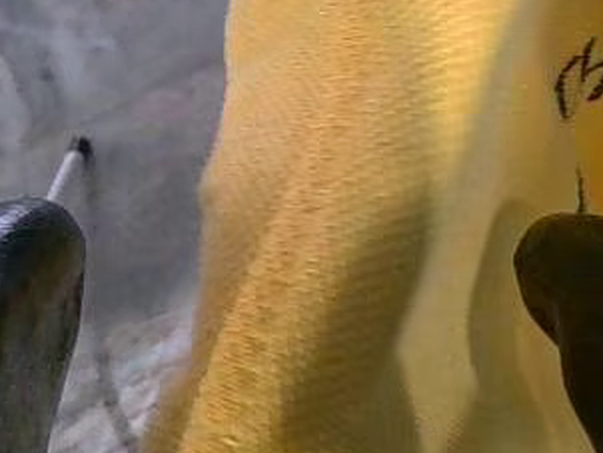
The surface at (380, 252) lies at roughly 0.082 metres from the camera.
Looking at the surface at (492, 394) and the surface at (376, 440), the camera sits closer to the surface at (376, 440).
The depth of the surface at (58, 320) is 0.084 metres.
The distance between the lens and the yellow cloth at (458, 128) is 0.090 metres.
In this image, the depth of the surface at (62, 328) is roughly 0.085 metres.
